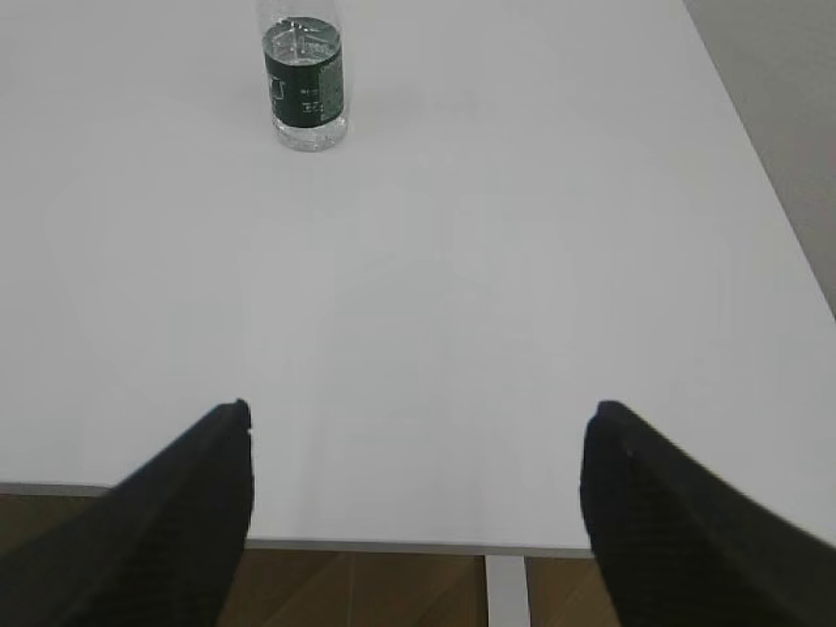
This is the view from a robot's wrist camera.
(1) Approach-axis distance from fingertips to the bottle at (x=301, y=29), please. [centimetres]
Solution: I'd say 38.3 centimetres.
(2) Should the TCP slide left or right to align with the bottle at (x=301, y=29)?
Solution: Hmm, left.
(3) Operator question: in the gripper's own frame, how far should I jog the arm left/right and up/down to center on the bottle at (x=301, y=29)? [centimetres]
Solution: Move the gripper 7.1 centimetres to the left and 5.3 centimetres up.
